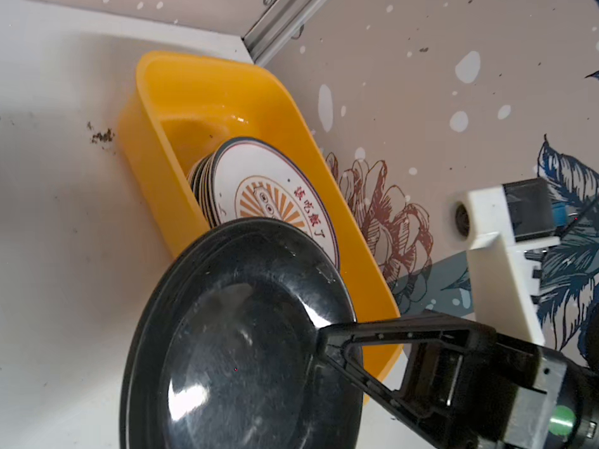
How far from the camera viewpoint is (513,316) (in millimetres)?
235

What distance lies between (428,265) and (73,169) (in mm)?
515

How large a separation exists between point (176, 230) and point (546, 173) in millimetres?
463

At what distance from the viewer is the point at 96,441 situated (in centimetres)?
26.5

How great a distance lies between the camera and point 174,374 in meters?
0.174

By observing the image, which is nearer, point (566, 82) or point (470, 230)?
point (470, 230)

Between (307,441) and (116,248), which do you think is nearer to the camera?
(307,441)

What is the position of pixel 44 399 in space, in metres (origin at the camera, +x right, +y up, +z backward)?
(-0.169, -0.108, -0.252)

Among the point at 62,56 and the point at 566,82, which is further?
the point at 566,82

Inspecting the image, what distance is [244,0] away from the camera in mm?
643

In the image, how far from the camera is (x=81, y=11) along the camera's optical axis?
0.441 m

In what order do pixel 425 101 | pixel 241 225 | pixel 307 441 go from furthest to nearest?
1. pixel 425 101
2. pixel 307 441
3. pixel 241 225

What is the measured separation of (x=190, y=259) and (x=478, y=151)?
0.522 meters

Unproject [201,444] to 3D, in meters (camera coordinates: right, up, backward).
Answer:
(-0.044, -0.093, -0.180)

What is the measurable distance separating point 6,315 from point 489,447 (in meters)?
0.293

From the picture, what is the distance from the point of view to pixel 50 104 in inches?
14.10

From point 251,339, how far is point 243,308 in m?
0.016

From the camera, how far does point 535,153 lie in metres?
0.580

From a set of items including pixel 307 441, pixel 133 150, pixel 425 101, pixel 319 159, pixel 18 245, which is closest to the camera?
pixel 307 441

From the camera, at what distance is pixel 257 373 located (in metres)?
0.214

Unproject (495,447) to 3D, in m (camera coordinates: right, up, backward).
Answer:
(0.093, -0.101, -0.211)

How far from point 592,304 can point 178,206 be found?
527 mm

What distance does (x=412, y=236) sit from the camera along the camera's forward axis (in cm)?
67.9
